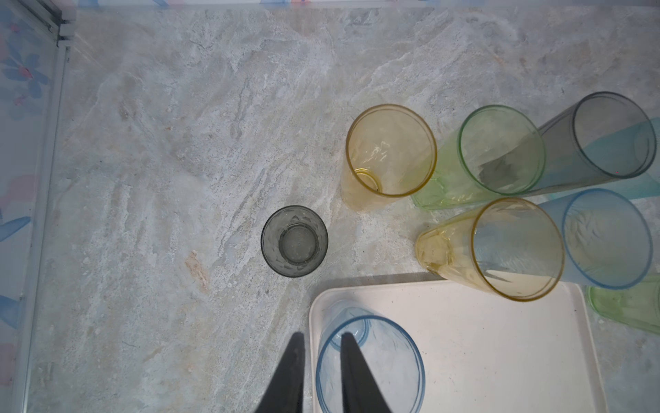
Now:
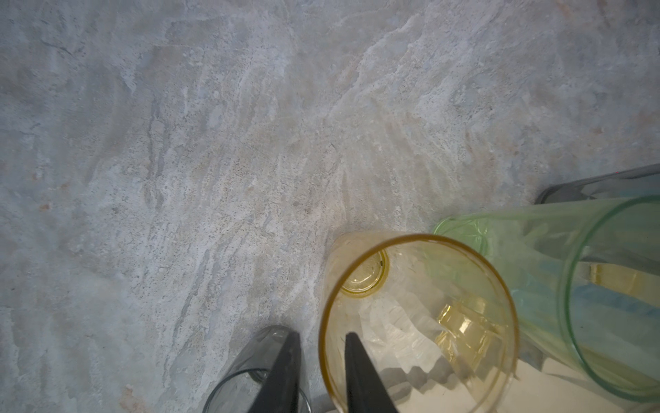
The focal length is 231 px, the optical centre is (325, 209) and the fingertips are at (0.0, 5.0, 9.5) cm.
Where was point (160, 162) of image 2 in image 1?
[243, 112]
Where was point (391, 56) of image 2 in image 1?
[391, 73]
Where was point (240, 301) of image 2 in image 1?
[280, 204]
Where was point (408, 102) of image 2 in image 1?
[401, 99]
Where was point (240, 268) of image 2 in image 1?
[283, 183]
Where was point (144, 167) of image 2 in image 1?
[233, 114]
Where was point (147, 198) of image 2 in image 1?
[232, 132]
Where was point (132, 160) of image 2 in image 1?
[227, 109]
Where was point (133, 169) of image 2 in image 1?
[226, 114]
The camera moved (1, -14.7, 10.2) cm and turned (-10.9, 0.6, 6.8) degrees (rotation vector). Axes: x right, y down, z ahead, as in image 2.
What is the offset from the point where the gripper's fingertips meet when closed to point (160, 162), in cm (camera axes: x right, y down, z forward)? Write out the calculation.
In image 1: (243, 112)
Lens distortion: small, but non-square pixels can throw off triangulation
Estimated depth ≈ 22.4 cm
Right of the camera ≈ -16.0 cm
Down from the camera ≈ -4.3 cm
From the fingertips = (right, down, depth) - fingertips = (-16.0, -4.3, 22.4) - (0.0, 5.0, 9.5) = (-16.0, -9.3, 12.9) cm
Between the fingers? no
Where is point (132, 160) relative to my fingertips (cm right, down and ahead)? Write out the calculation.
In image 1: (227, 109)
Lens distortion: small, but non-square pixels can throw off triangulation
Estimated depth ≈ 22.3 cm
Right of the camera ≈ -18.6 cm
Down from the camera ≈ -4.5 cm
From the fingertips = (right, down, depth) - fingertips = (-18.6, -4.5, 22.3) - (0.0, 5.0, 9.5) = (-18.6, -9.5, 12.8) cm
Between the fingers? no
